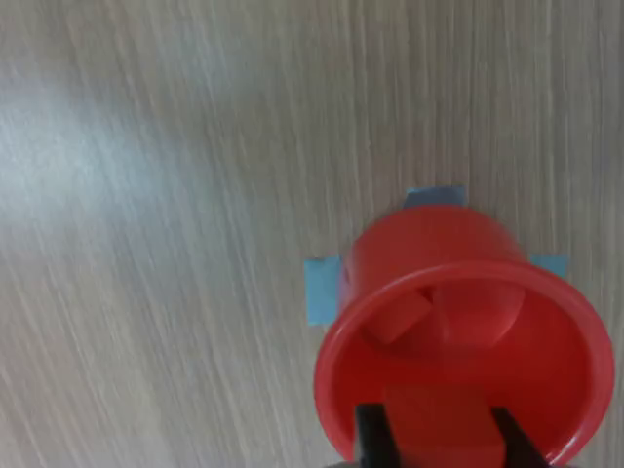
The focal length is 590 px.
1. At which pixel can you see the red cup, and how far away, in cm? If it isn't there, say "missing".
[467, 292], 25.8 cm
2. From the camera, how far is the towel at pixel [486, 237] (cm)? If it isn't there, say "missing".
missing
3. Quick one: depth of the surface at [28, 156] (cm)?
That's 24.4 cm.
